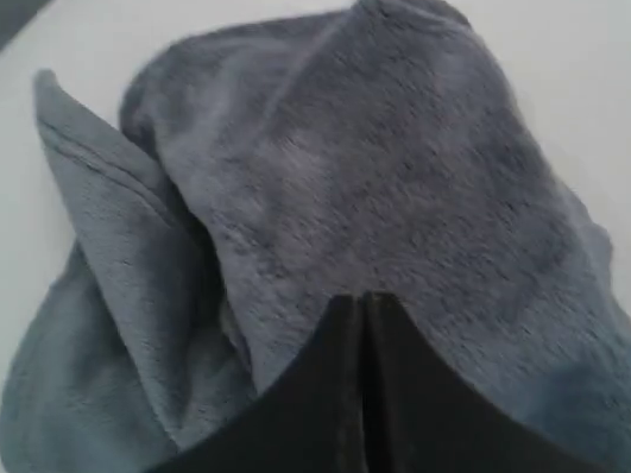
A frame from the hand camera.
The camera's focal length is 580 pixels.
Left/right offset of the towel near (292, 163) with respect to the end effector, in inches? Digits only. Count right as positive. -1
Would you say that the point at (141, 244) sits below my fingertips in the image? no
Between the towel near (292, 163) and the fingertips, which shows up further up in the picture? the towel near (292, 163)
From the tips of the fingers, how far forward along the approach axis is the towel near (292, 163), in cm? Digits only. 8
